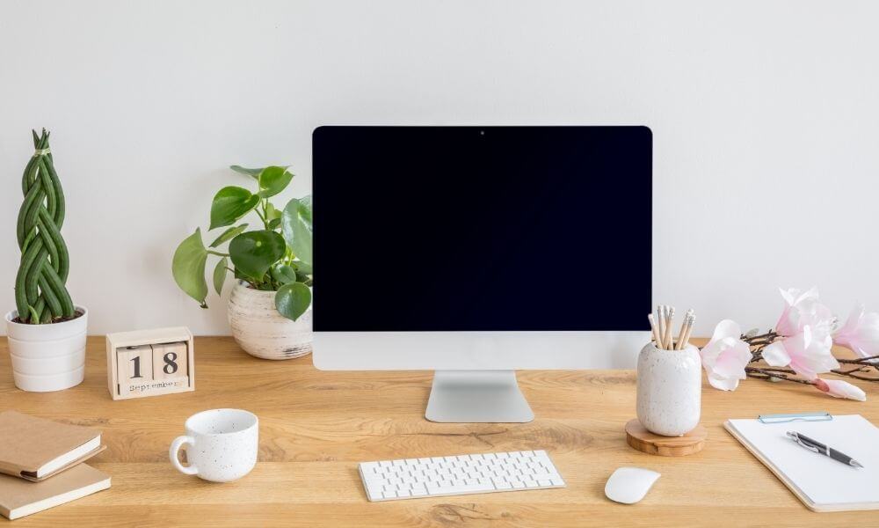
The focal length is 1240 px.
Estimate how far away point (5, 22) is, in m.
2.190
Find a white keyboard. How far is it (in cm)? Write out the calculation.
Location: (458, 474)
Edges: (363, 480), (556, 471)
Size in the image = √((556 − 363)² + (480 − 471)²) = 193 px
Actual size ≈ 26.4 cm
Distance from the camera = focal length × actual size ÷ size in the image = 1240 × 26.4 ÷ 193 = 169.6 cm
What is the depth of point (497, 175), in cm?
188.5
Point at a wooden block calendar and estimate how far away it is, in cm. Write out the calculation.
Location: (150, 363)
Edges: (107, 369), (194, 355)
Size in the image = √((194 − 107)² + (369 − 355)²) = 88 px
Actual size ≈ 14.1 cm
Distance from the camera = focal length × actual size ÷ size in the image = 1240 × 14.1 ÷ 88 = 198.7 cm
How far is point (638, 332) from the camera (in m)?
1.907
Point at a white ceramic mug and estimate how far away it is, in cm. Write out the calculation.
Location: (218, 444)
Edges: (170, 460), (258, 431)
Size in the image = √((258 − 170)² + (460 − 431)²) = 93 px
Actual size ≈ 12.5 cm
Distance from the camera = focal length × actual size ÷ size in the image = 1240 × 12.5 ÷ 93 = 166.7 cm
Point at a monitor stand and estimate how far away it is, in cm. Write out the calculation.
Location: (477, 398)
Edges: (431, 395), (527, 402)
Size in the image = √((527 − 431)² + (402 − 395)²) = 96 px
Actual size ≈ 15.2 cm
Distance from the camera = focal length × actual size ÷ size in the image = 1240 × 15.2 ÷ 96 = 196.3 cm
